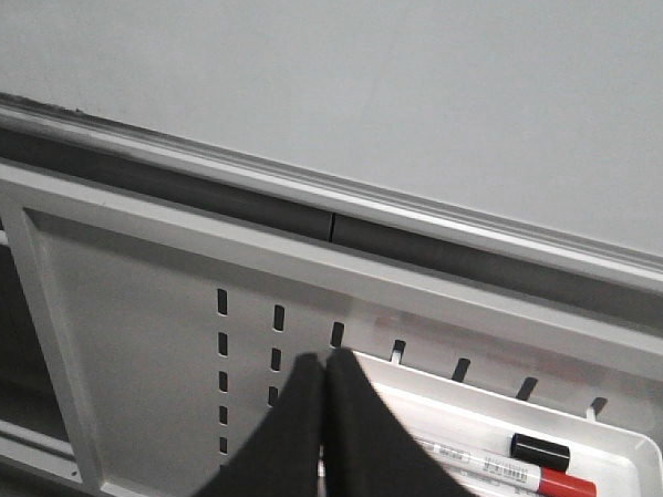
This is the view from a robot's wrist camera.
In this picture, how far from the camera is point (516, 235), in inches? 10.7
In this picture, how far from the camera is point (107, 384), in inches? 18.4
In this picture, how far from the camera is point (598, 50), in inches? 8.8
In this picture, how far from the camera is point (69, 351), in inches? 17.7
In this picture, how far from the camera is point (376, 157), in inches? 11.0
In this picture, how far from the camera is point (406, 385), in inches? 14.6
